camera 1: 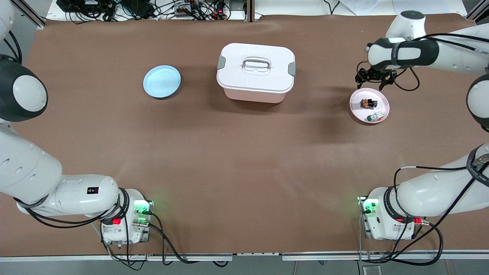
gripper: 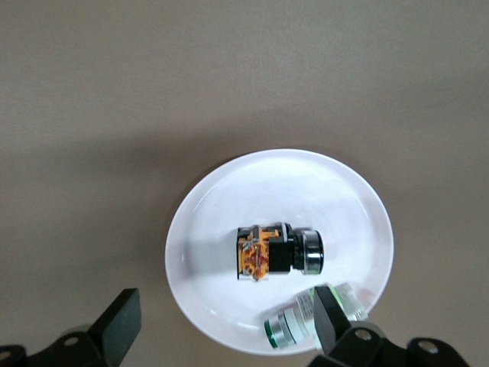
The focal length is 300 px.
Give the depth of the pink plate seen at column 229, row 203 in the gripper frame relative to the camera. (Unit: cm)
24.0

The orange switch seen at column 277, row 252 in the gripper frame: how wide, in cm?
4.0

